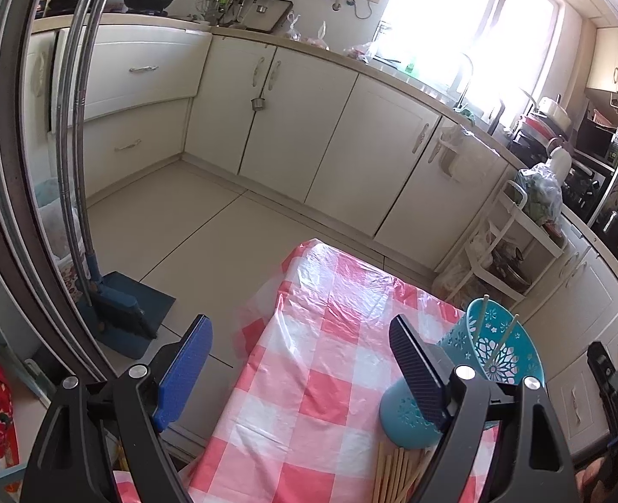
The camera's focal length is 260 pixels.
In this photo, of the spot at (161,267) and the pink checked tablecloth seen at (314,381), the more distant one is the spot at (161,267).
In this image, the depth of the spot at (483,115) is roughly 1197 mm.
Measured from the camera, the teal perforated utensil holder seen at (501,357) is 224 mm away.
The estimated depth of the spot at (340,343) from the camera is 316 mm.
Of the spot at (352,400) and the spot at (455,293), the one with the larger depth is the spot at (455,293).
The camera sees the spot at (307,373) at a depth of 269 mm.
